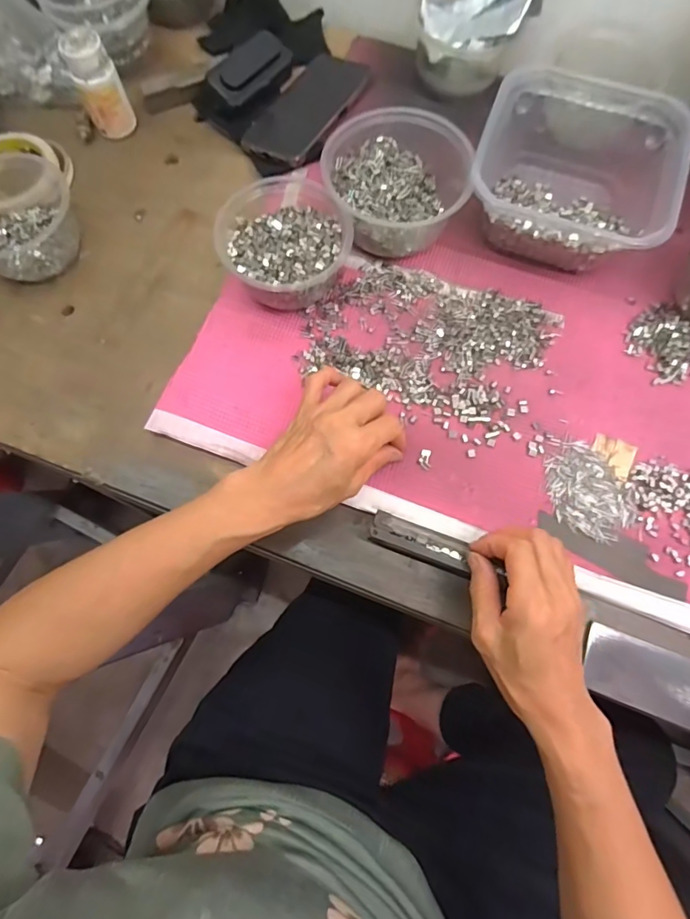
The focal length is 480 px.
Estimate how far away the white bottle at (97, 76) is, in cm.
49.6
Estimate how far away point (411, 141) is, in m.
0.42
